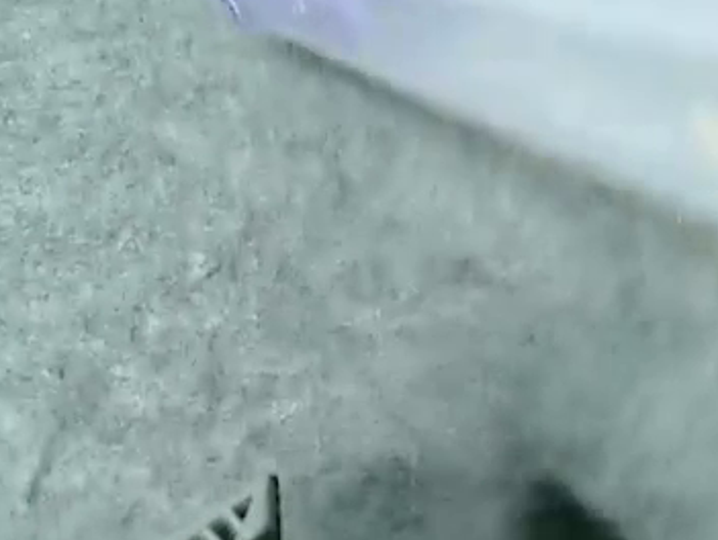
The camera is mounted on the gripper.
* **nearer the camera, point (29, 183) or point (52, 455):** point (52, 455)
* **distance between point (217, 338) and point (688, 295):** 11.4 centimetres
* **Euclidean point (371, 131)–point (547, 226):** 5.4 centimetres
